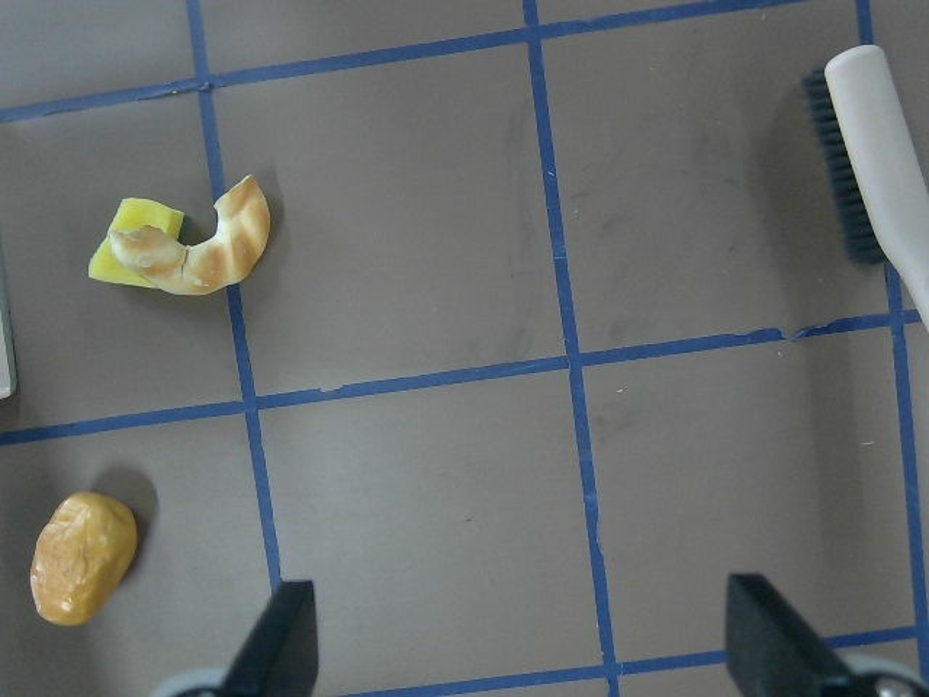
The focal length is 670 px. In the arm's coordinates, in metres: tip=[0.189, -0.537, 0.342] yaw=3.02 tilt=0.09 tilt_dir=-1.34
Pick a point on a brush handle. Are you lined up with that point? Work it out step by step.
Brush handle: pixel (876, 134)
Where the gripper would land: (501, 423)
Gap right in the image: about 0.248 m
Gap up in the image: about 0.196 m
Image right, in the arm's axes = (cos(yaw), sin(yaw)) = (cos(3.02), sin(3.02)) = (-0.993, 0.121)
Image up, in the arm's axes = (-sin(yaw), cos(yaw)) = (-0.121, -0.993)
Move = gap right * image right + gap up * image up = 0.248 * (-0.993, 0.121) + 0.196 * (-0.121, -0.993) = (-0.270, -0.165) m
Target = tip + move = (0.189, -0.537) + (-0.270, -0.165) = (-0.081, -0.702) m
Length of the move = sqrt((-0.270)^2 + (-0.165)^2) = 0.316 m
Lined up (within 0.02 m)? 0.316 >= 0.02, so no
